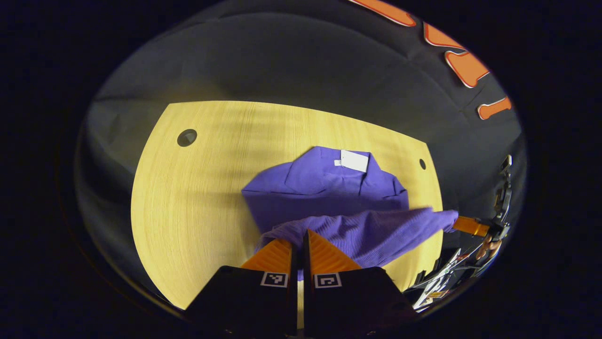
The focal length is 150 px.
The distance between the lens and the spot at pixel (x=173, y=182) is 10.7in.
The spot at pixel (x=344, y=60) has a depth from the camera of 7.9in.
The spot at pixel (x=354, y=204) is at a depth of 13.8in.
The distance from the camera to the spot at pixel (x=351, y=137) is 17.1in.
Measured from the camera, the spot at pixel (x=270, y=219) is 11.5in away.
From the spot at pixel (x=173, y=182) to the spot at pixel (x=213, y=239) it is 7.3in.
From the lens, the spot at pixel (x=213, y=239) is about 10.1in away.
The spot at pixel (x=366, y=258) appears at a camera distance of 6.8in.
